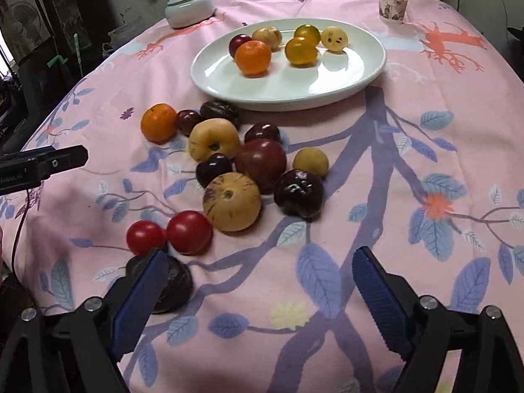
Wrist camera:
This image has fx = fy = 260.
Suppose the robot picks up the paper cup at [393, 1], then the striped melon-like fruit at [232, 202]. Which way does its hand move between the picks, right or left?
Left
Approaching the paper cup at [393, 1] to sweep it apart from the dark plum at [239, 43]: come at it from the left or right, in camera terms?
Left
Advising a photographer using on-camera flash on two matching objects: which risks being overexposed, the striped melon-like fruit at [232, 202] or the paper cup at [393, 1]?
The striped melon-like fruit
